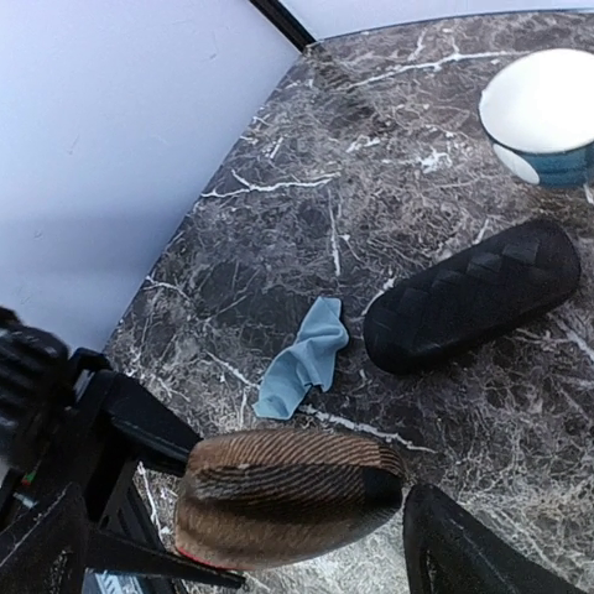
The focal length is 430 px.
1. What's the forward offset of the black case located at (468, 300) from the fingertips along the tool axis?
approx. 0.154 m
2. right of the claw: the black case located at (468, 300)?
yes
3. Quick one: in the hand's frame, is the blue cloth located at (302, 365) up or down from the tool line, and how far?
0.109 m down
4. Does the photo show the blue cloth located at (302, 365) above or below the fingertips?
above
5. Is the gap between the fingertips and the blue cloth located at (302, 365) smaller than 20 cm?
no
